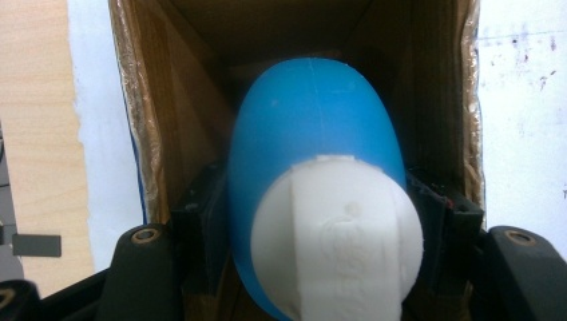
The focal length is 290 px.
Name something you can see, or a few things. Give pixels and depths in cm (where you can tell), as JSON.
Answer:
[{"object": "white ribbed cap", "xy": [341, 234], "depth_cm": 5.2}, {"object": "blue bottle", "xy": [310, 141]}]

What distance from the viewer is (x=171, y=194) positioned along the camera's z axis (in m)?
0.078

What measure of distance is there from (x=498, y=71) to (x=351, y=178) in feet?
0.846

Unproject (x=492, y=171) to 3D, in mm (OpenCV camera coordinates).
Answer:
(181, 10, 247)

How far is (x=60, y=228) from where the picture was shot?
10.27 inches

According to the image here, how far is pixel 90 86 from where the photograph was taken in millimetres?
243

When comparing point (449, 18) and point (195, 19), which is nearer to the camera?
point (449, 18)

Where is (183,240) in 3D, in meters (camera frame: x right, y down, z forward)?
(-0.024, 0.019, 0.070)

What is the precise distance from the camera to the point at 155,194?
0.077 metres

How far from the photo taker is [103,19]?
0.239 m

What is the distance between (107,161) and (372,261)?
25.8 centimetres

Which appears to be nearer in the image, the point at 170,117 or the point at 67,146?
the point at 170,117

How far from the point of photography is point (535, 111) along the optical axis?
242 millimetres

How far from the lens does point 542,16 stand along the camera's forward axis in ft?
0.774

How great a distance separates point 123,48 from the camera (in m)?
0.079

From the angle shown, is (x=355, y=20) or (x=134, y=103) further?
(x=355, y=20)

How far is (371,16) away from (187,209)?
0.137m

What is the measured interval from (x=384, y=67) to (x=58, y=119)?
0.272m
